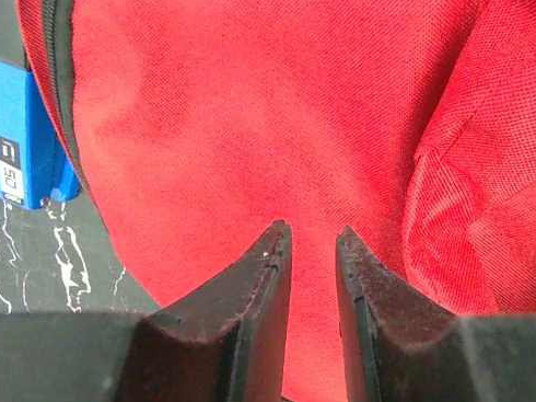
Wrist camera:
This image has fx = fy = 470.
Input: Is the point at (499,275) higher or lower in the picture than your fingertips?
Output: lower
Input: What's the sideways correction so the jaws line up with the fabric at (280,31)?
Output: 1.2 centimetres to the left
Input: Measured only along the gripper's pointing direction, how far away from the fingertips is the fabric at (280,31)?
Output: 8.0 centimetres
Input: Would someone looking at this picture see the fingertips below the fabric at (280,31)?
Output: yes
